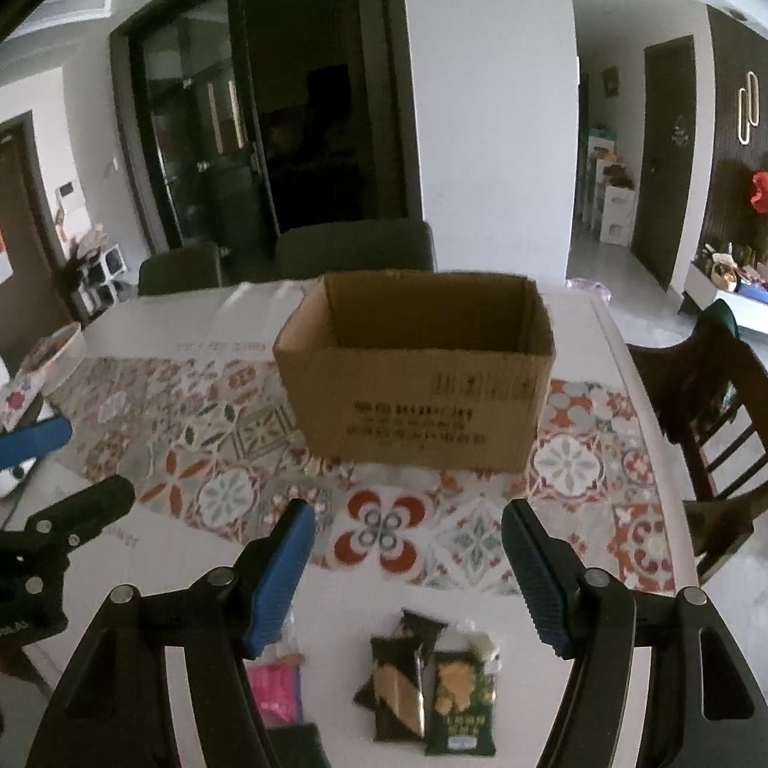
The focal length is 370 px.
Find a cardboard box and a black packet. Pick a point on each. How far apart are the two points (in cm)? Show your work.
Cardboard box: pixel (410, 368), depth ≈ 27.6 cm
Black packet: pixel (463, 707), depth ≈ 19.4 cm
Gap across the image ≈ 24.8 cm
Depth gap = 27.6 - 19.4 = 8.2 cm
Total distance = √(gap across the image² + depth gap²) = √(24.8² + 8.2²) = 26.1 cm
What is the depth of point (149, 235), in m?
1.485
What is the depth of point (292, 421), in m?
0.437
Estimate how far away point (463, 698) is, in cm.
20.0
